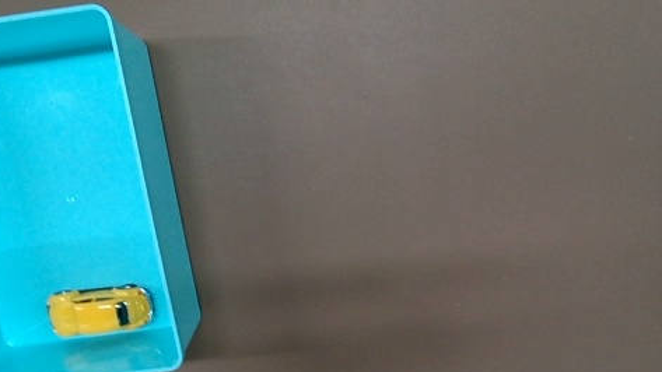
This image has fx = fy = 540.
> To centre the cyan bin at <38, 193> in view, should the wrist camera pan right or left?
left
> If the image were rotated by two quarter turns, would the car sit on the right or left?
right
